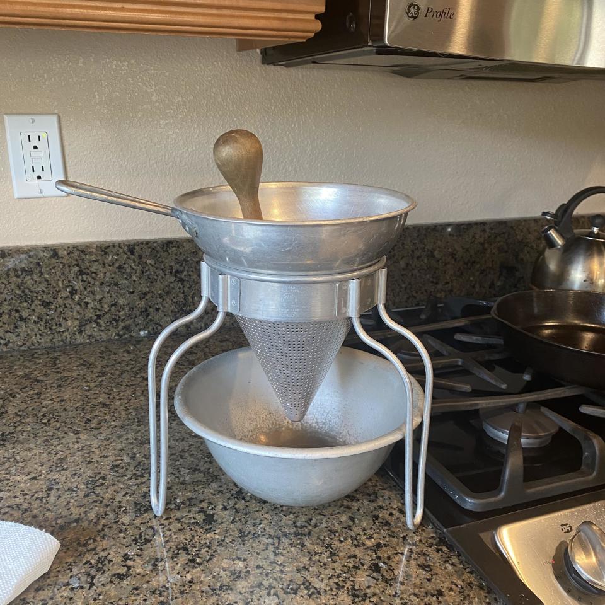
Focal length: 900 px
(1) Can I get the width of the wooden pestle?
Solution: 4.2 centimeters
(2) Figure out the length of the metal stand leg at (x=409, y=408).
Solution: 25.3 centimeters
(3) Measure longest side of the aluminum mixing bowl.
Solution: 26.6 centimeters
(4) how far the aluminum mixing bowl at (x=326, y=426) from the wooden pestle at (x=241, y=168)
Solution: 35.5 centimeters
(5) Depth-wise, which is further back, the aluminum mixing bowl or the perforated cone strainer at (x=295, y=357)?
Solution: The aluminum mixing bowl
